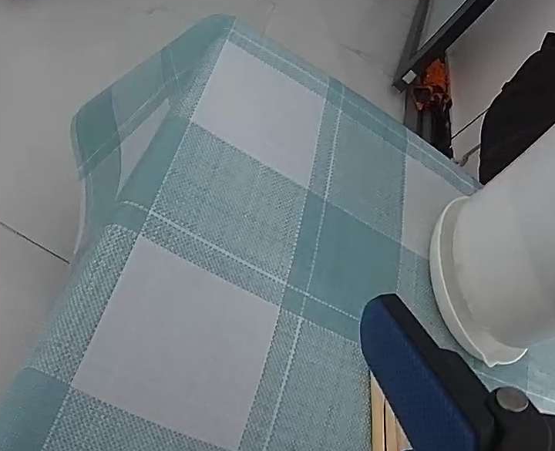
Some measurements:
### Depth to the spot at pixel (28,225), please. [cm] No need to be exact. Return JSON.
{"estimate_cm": 57}

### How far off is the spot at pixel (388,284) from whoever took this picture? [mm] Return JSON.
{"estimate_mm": 267}

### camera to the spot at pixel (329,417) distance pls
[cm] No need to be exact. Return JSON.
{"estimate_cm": 21}

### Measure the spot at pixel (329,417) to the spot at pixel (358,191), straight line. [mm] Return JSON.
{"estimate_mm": 132}

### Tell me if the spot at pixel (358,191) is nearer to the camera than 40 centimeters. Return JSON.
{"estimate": true}

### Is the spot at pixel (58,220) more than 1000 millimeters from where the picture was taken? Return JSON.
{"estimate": false}

